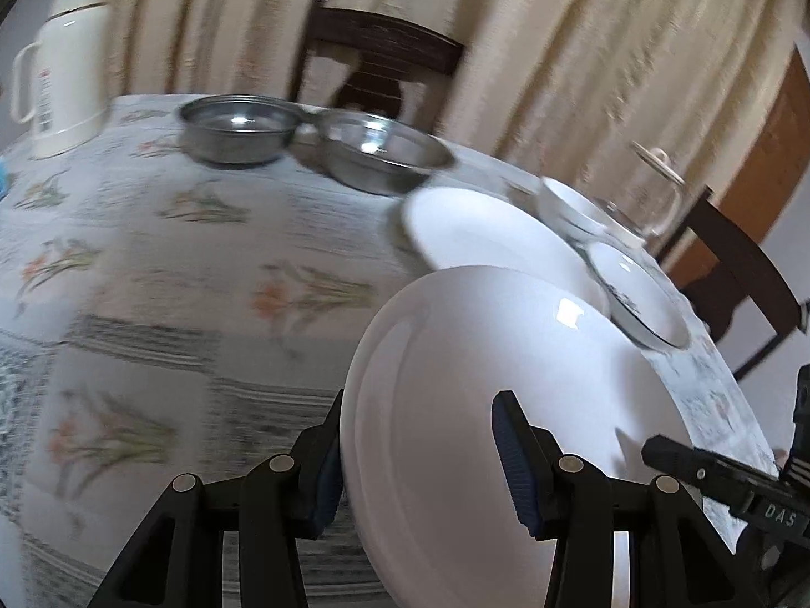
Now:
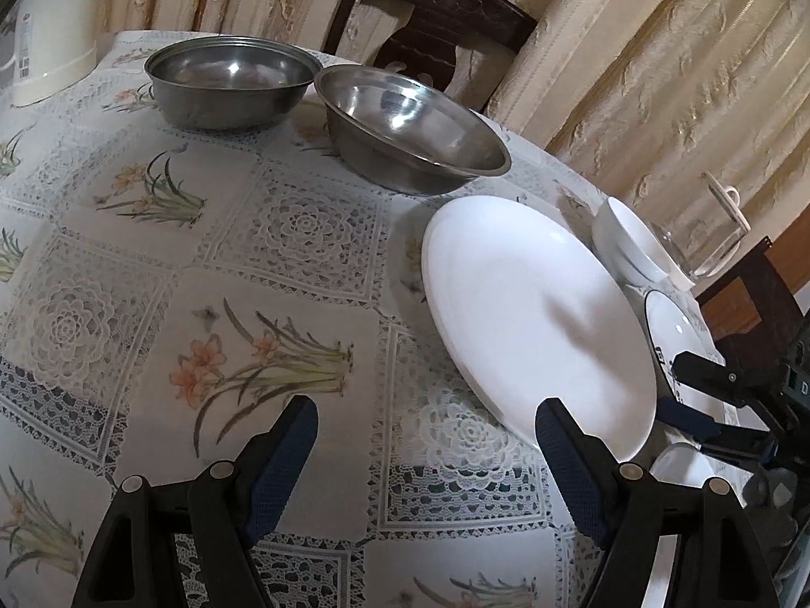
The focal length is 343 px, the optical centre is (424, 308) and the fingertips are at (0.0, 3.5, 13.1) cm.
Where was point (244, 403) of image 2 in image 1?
[305, 314]
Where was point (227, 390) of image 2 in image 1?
[291, 308]
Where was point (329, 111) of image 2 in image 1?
[323, 144]
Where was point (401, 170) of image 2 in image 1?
[380, 176]
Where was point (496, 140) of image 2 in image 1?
[447, 151]
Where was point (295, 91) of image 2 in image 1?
[292, 133]
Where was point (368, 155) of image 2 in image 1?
[355, 170]
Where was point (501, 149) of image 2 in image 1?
[450, 155]
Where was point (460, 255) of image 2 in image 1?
[434, 226]
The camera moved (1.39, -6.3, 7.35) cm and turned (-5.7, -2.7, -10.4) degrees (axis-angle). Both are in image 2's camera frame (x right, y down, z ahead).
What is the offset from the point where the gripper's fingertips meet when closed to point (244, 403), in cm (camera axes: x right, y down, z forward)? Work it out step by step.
In image 1: (305, 314)
Lens distortion: too large to triangulate
Depth by eye ≈ 11.6 cm
Right of the camera ≈ -7.0 cm
Down from the camera ≈ 3.7 cm
Offset = (right, down, depth) − fingertips = (-7.0, 3.7, 11.6) − (0.0, 3.5, 13.1) = (-7.0, 0.2, -1.5) cm
Would the fingertips close on that exact spot? no
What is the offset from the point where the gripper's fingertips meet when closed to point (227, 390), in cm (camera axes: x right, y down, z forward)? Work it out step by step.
In image 1: (291, 308)
Lens distortion: too large to triangulate
Depth by eye ≈ 11.5 cm
Right of the camera ≈ -7.7 cm
Down from the camera ≈ 3.2 cm
Offset = (right, down, depth) − fingertips = (-7.7, 3.2, 11.5) − (0.0, 3.5, 13.1) = (-7.7, -0.3, -1.6) cm
Would the fingertips close on that exact spot? no
